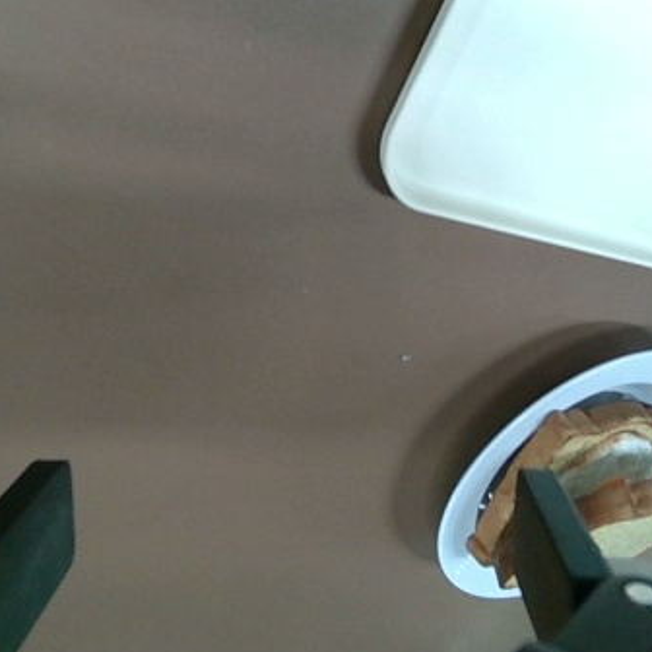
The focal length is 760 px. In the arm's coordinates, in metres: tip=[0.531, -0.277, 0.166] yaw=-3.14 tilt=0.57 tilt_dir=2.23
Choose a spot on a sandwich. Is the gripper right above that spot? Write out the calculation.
Sandwich: at (608, 474)
Where the gripper would land: (157, 177)
Error right in the picture: about 0.237 m
Error up in the picture: about -0.232 m
Picture right, in the arm's axes = (cos(yaw), sin(yaw)) = (cos(-3.14), sin(-3.14)) = (-1.000, -0.002)
Picture up, in the arm's axes = (-sin(yaw), cos(yaw)) = (0.002, -1.000)
Move = error right * picture right + error up * picture up = 0.237 * (-1.000, -0.002) + (-0.232) * (0.002, -1.000) = (-0.237, 0.232) m
Goal = tip + move = (0.531, -0.277) + (-0.237, 0.232) = (0.294, -0.045) m
Distance to move = sqrt((-0.237)^2 + 0.232^2) = 0.332 m
Lined up (within 0.02 m)? 0.332 >= 0.02, so no
